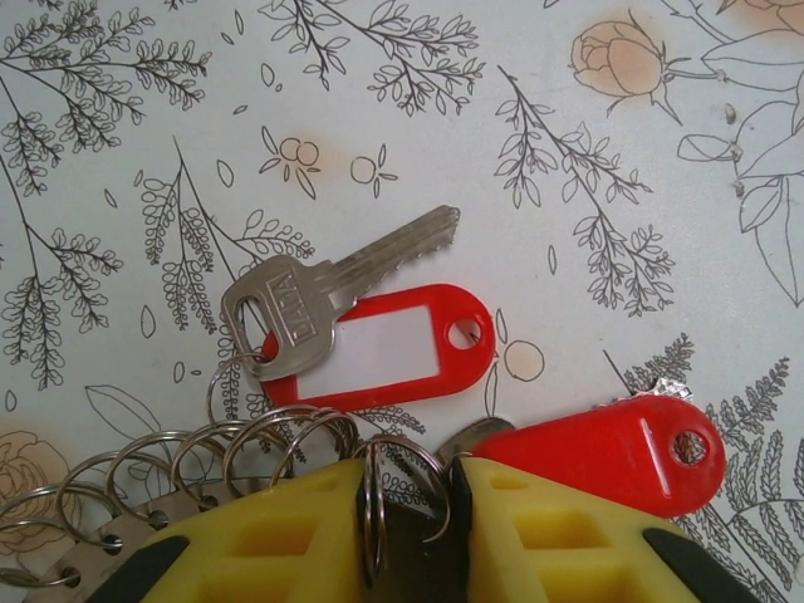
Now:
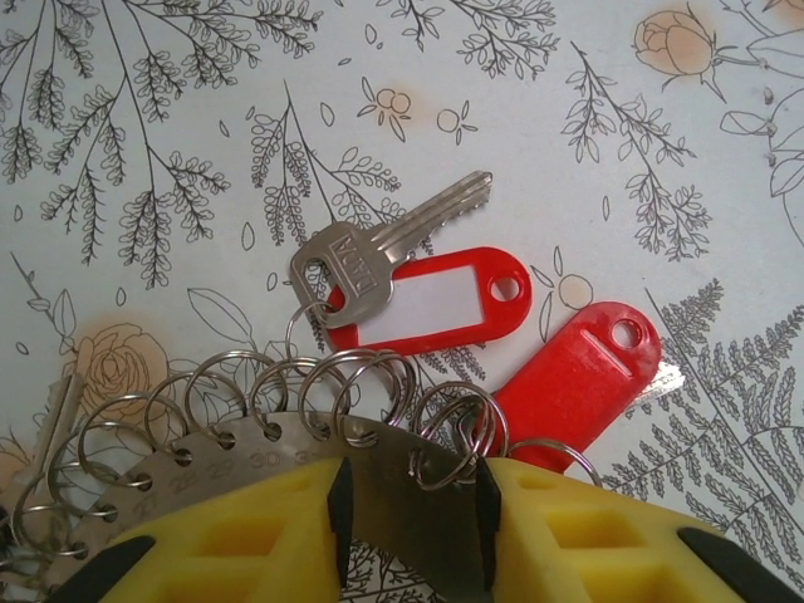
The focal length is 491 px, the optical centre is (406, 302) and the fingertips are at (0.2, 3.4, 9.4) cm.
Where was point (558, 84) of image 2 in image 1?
[487, 118]
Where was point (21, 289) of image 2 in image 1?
out of view
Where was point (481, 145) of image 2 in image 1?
[404, 196]
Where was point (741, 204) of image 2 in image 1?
[708, 243]
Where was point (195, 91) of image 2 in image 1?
[74, 156]
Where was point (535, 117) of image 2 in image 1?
[463, 158]
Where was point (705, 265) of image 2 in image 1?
[671, 319]
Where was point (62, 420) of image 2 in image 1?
out of view
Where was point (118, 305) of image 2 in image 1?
[8, 411]
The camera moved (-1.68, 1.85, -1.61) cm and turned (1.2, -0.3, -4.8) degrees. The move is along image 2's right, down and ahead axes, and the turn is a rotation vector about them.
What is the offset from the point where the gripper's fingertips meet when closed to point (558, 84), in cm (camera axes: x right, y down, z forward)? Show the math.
Match in image 1: (487, 118)
Lens distortion: small
Corrected for the turn = (487, 118) rotated by (-1.2, 0.3, 4.8) degrees = (504, 137)
Disparity in x = 504 - 558 = -54 px
Pixels from centre = 504 - 406 = 98 px
Depth = (focal length · move right - pixels from centre · move ahead) / disparity = (491 · (-1.68) - 98 · (-1.61)) / (-54) = (-824.88 - (-157.78)) / (-54) = -667.1 / (-54) = 12.4 cm
Right of the camera = (x - centre x) · depth / focal length = (558 - 406) · 12.4 / 491 = 3.8 cm
Down from the camera = (y - centre y) · depth / focal length = (84 - 302) · 12.4 / 491 = -5.5 cm
From the fingertips = (right, down, depth) - fingertips = (3.8, -5.5, 12.4) - (0.2, 3.4, 9.4) = (3.6, -8.9, 3.0) cm
Would closing now pinch that exact spot? no
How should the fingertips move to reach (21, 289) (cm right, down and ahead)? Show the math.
Match in image 1: out of view, so can't triangulate
Depth by eye ≈ 12.8 cm
Right of the camera ≈ -10.2 cm
Down from the camera ≈ -0.3 cm
From the fingertips = (right, down, depth) - fingertips = (-10.2, -0.3, 12.8) - (0.2, 3.4, 9.4) = (-10.4, -3.7, 3.4) cm
Would closing now pinch that exact spot? no
